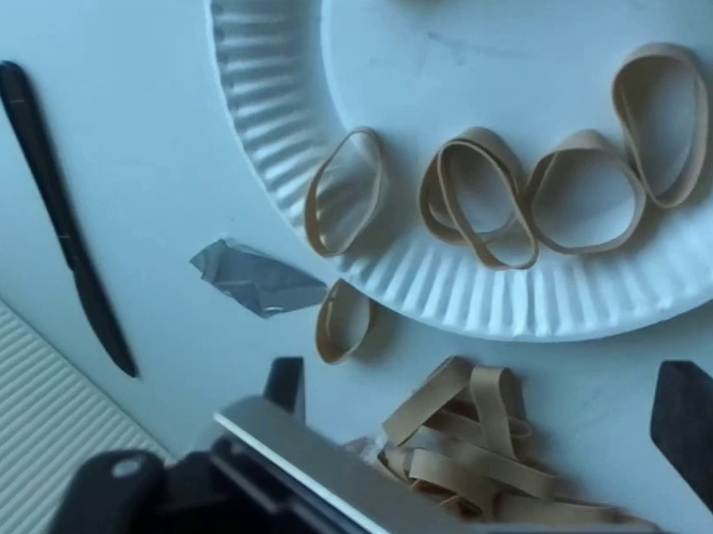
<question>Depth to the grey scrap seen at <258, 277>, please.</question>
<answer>0.33 m</answer>
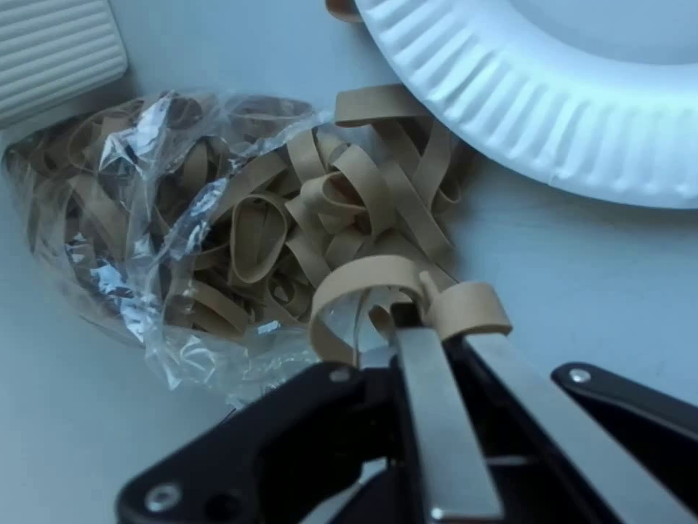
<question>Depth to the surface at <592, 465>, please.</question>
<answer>0.09 m</answer>
